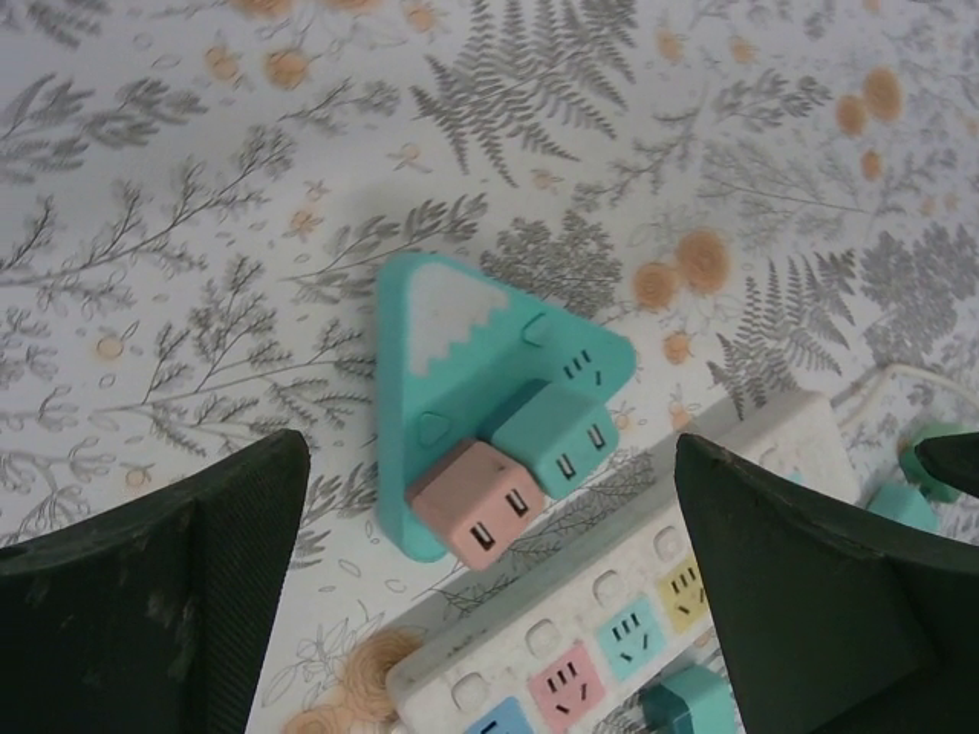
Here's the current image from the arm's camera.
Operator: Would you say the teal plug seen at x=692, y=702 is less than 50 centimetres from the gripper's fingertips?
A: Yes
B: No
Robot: A
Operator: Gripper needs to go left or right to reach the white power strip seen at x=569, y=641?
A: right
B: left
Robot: A
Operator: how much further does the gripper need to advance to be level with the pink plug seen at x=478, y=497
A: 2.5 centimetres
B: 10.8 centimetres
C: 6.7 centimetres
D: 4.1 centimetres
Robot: A
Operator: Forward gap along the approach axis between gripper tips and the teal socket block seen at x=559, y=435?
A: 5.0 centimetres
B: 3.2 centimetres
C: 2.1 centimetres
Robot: A
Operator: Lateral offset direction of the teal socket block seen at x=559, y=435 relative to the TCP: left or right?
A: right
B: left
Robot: A
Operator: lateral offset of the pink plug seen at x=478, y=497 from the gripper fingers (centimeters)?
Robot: Left by 0.4 centimetres.
